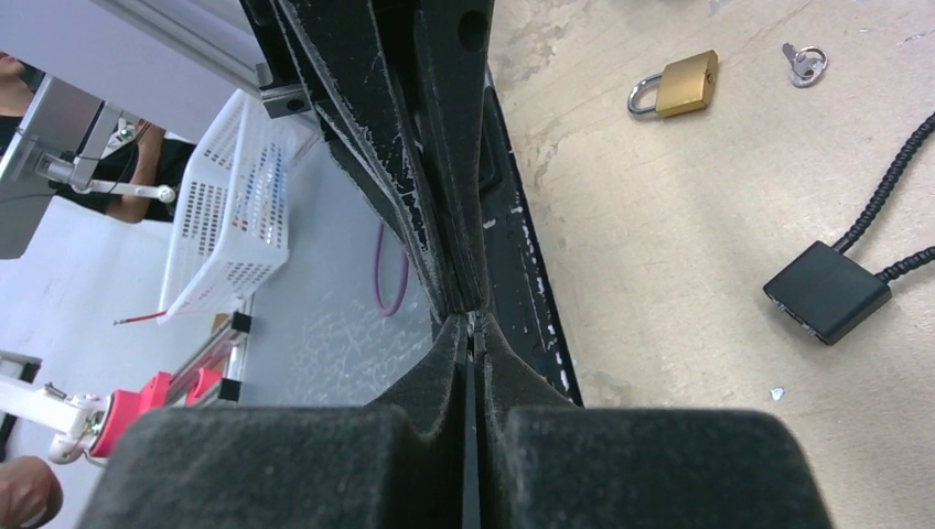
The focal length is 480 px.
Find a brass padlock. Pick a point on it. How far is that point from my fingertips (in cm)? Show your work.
Where the fingertips would meet: pixel (471, 321), depth ≈ 15.0 cm
Brass padlock: pixel (686, 79), depth ≈ 29.3 cm
Forward = object depth - fingertip depth = 29.3 - 15.0 = 14.3 cm
Right of the fingertips ≈ 13.1 cm
Down from the fingertips ≈ -13.4 cm
Distance = √(forward² + right² + down²) = √(14.3² + 13.1² + (-13.4)²) = 23.6 cm
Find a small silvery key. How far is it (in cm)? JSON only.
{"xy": [806, 60], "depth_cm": 25.2}
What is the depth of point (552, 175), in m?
0.37
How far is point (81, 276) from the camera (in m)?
2.29
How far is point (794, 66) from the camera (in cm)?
25.4
